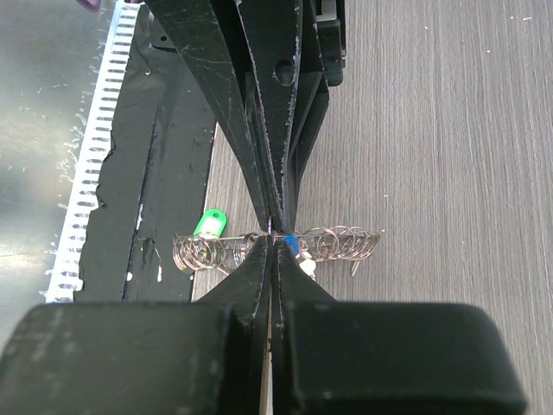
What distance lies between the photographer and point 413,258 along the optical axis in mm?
317

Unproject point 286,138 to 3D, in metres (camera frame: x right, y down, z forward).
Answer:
(0.004, -0.028, 0.138)

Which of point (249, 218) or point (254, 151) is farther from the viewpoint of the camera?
point (249, 218)

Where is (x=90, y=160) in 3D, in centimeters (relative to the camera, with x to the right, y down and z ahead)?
(-18.2, -4.5, 32.6)

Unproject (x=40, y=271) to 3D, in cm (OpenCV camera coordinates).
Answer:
(-21.5, 5.8, 30.3)

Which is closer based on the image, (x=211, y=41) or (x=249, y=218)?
(x=211, y=41)

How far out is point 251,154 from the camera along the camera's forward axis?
145mm

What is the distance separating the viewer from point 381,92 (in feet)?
1.160

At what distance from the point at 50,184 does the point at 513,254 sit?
0.448m

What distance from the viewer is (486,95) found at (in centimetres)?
35.7

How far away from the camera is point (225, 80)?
12.7 cm

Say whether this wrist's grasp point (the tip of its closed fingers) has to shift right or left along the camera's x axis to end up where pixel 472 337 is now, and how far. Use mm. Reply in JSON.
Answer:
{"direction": "right", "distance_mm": 21}

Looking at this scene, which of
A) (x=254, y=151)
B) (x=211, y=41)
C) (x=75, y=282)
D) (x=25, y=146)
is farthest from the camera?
(x=25, y=146)

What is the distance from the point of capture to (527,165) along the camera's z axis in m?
0.341

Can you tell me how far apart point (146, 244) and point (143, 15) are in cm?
24.7

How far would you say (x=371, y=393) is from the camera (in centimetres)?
2.9

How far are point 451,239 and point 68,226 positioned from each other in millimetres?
361

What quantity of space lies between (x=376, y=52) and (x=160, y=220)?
0.939 ft

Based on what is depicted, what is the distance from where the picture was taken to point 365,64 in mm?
361

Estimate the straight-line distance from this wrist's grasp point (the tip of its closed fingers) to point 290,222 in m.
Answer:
0.022

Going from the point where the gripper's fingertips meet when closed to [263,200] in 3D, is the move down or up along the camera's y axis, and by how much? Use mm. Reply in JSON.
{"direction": "up", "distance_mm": 21}

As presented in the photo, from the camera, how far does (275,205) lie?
6.24 inches

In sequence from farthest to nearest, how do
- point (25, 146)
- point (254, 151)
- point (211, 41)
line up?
point (25, 146) > point (254, 151) > point (211, 41)

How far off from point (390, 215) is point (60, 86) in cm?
35.5

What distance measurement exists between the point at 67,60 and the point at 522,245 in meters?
0.493

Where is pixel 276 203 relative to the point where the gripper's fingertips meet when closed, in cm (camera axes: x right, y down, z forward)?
(0.2, -2.0, 0.8)
